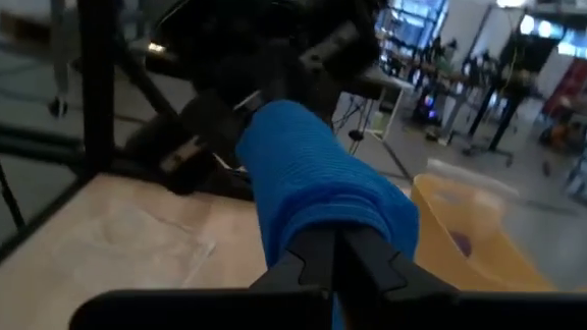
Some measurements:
how far is it the surface at (x=458, y=135) to the surface at (x=572, y=234)
Round it.
=> Approximately 1.8 m
Give me the range from the camera to the surface at (x=572, y=234). Round it.
=> Approximately 2.7 m
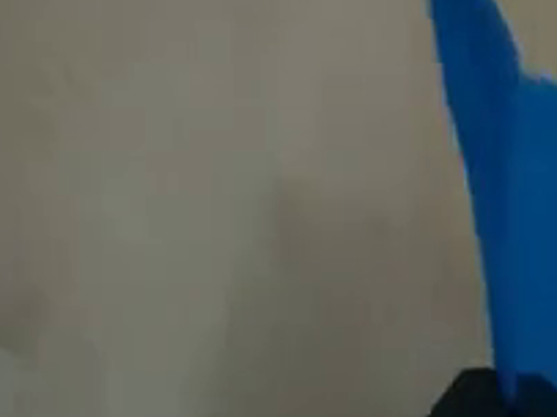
how far is it the surface at (x=358, y=50) to the surface at (x=78, y=127)
Round it.
=> Approximately 0.1 m
Give me the range from the camera to the surface at (x=358, y=50). Round it.
=> Approximately 0.3 m
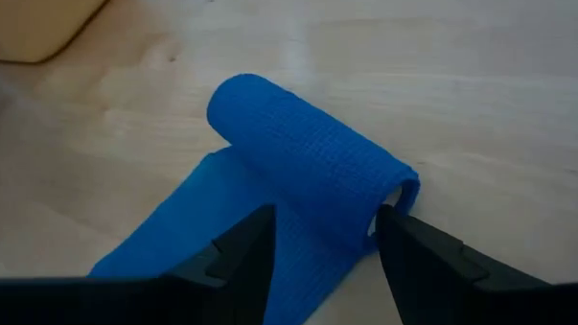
how far is it the surface at (x=325, y=29) to the surface at (x=8, y=306)
Round it.
=> Approximately 0.2 m
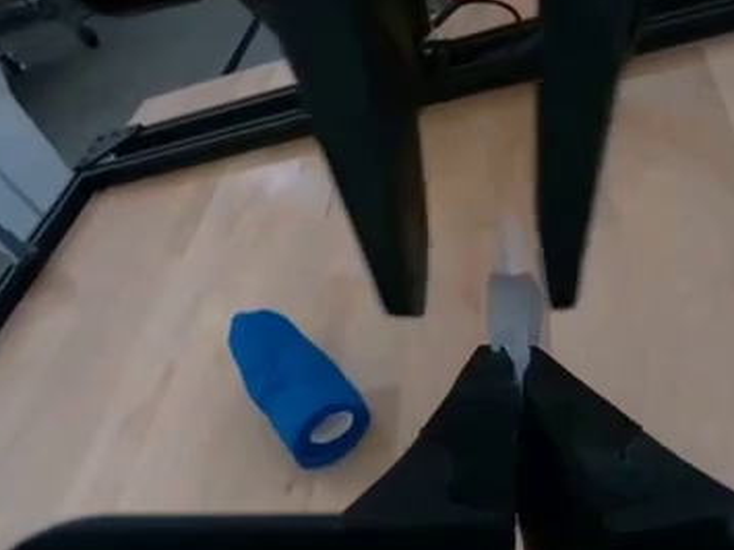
how far is it the surface at (x=143, y=416) to the surface at (x=658, y=238)
Round it.
=> Approximately 0.3 m
